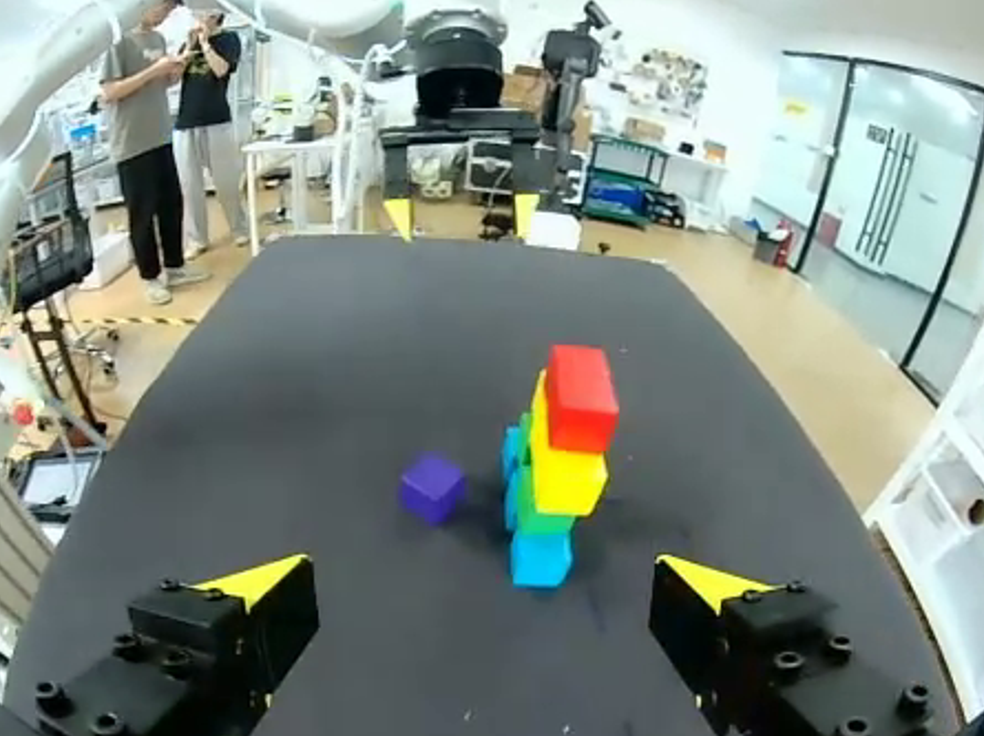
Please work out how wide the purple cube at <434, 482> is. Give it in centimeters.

3.7 cm

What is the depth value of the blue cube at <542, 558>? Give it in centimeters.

26.1 cm

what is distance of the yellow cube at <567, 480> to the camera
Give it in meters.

0.234 m

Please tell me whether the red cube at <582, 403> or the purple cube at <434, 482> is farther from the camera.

the purple cube

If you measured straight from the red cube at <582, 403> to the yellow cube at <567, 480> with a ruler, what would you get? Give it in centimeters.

4.0 cm

